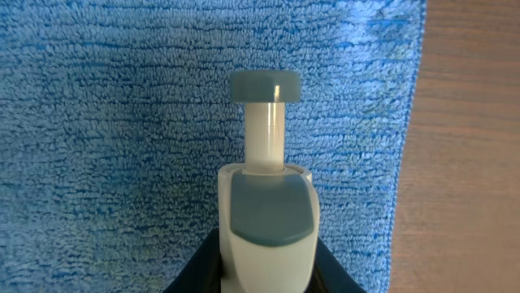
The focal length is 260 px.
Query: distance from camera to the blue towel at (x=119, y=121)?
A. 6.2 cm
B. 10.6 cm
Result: B.
